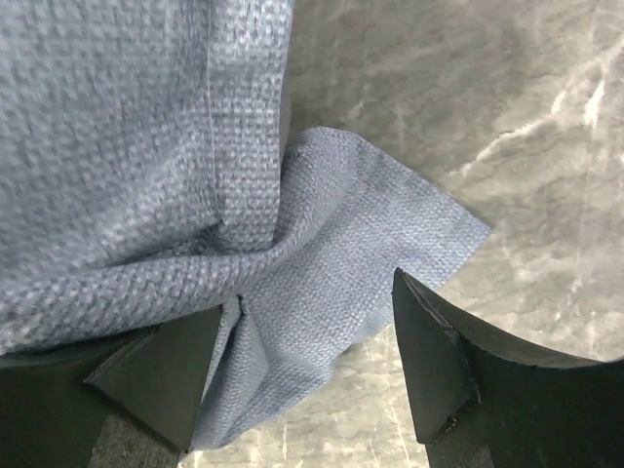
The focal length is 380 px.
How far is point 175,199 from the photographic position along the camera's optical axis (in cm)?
9.7

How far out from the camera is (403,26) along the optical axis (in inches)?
8.34

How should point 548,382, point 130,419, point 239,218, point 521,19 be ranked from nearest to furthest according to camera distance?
point 548,382 → point 130,419 → point 239,218 → point 521,19

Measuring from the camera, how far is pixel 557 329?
21.1cm

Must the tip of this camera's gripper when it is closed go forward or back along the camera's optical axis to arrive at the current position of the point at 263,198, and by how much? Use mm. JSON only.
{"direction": "back", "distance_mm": 39}

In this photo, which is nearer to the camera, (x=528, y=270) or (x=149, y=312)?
(x=149, y=312)

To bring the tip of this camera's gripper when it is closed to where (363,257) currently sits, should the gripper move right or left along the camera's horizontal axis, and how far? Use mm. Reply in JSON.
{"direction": "right", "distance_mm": 30}

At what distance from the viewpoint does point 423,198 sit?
0.712 feet

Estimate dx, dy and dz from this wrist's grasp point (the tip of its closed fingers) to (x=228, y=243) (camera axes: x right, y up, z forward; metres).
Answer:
(-0.021, 0.015, -0.039)

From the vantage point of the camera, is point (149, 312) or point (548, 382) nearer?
point (548, 382)

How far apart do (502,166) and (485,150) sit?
0.013m

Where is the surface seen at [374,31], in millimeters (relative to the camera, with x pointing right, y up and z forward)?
(31, 114, 217)

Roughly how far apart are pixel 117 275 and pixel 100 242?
0.011 metres

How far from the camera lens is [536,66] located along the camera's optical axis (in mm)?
194

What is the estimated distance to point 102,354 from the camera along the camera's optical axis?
0.234 feet

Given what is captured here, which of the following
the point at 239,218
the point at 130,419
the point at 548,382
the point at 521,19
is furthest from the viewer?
the point at 521,19

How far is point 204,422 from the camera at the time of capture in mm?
188

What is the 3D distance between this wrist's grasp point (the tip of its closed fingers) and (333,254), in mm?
68

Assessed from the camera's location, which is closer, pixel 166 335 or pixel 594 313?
pixel 166 335

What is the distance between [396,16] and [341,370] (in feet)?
0.731

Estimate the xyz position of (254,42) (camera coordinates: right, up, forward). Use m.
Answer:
(-0.017, 0.048, 0.097)

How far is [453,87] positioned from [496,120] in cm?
2.9

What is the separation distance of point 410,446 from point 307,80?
24.7cm

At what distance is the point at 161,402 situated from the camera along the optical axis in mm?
92

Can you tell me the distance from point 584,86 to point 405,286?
0.493 feet

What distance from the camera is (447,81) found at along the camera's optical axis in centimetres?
20.9

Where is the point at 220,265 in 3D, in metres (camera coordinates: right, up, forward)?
(-0.026, -0.009, 0.101)
